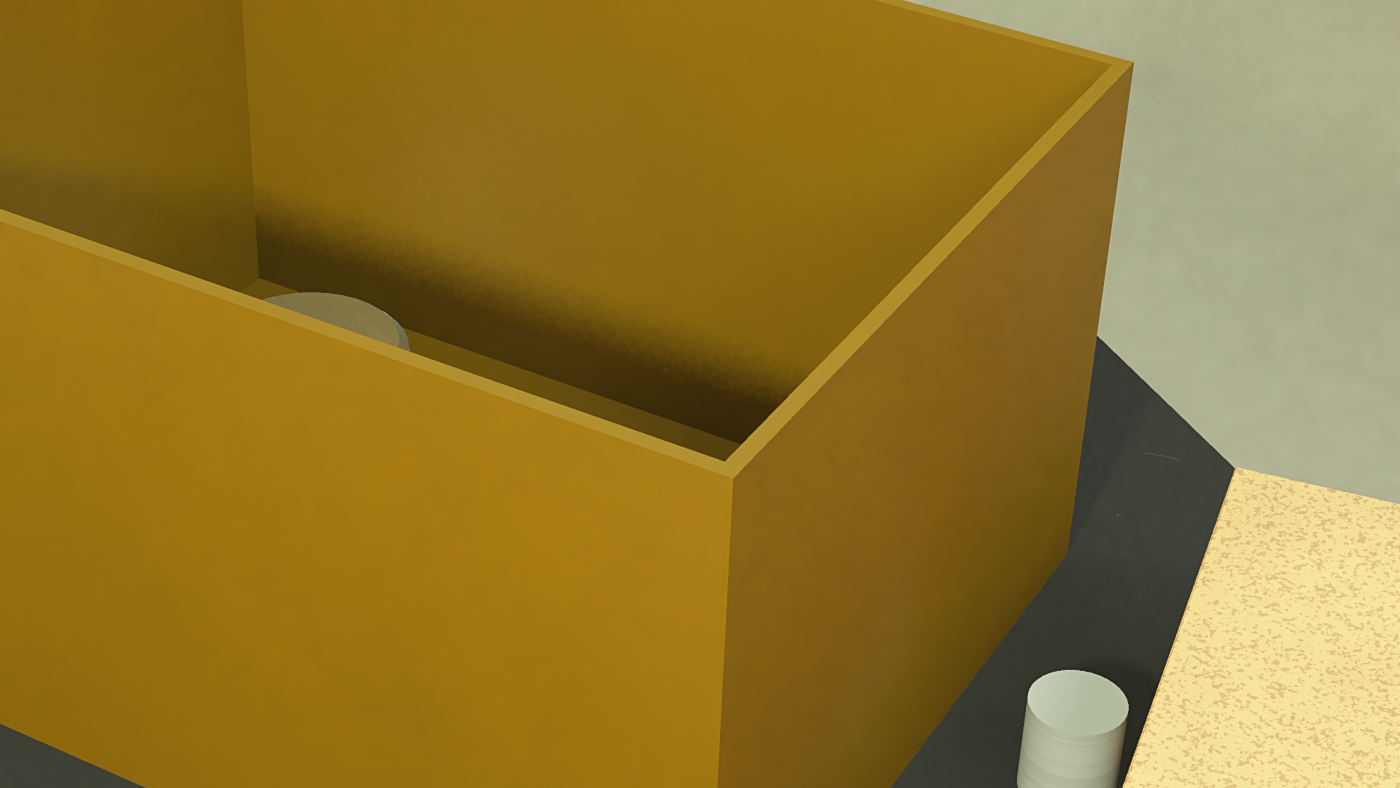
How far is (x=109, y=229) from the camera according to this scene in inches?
45.50

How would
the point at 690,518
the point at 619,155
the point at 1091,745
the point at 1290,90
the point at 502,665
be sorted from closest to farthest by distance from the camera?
the point at 690,518 → the point at 502,665 → the point at 1091,745 → the point at 619,155 → the point at 1290,90

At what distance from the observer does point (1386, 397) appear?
2877 mm

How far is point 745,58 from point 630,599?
12.54 inches

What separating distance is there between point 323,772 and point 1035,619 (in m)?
0.300

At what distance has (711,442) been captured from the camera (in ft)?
3.845

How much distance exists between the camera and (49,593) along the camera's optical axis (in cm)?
96.1

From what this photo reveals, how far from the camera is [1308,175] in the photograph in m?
3.261

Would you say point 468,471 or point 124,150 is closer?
point 468,471

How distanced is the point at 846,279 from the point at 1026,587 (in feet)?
0.458

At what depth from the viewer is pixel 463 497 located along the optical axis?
836 millimetres

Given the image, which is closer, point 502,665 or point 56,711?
point 502,665

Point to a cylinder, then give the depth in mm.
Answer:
(1072,732), 971 mm

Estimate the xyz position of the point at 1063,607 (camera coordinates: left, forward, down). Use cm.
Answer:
(-14.2, 109.2, 8.3)

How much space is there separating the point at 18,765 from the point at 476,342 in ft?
1.012

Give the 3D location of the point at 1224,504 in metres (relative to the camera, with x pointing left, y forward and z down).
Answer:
(-0.186, 0.990, 0.039)

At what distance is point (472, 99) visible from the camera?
45.40 inches

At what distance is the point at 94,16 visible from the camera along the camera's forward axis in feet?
3.624
